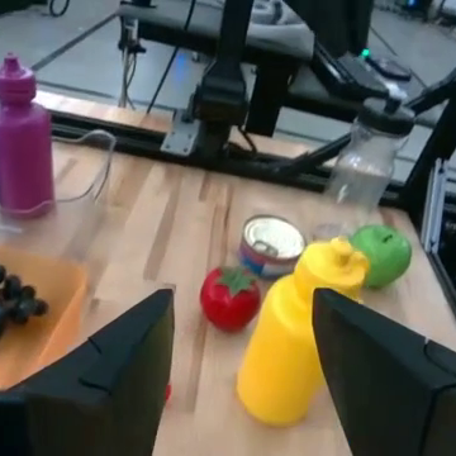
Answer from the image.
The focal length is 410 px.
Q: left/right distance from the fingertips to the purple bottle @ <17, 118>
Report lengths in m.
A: 0.231 m left.
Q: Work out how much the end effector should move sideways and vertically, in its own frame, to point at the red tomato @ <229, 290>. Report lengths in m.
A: 0.009 m right, 0.146 m down.
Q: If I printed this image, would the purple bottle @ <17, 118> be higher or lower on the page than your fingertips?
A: Higher.
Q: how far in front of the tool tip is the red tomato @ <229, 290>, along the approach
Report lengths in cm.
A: Roughly 28.0 cm.
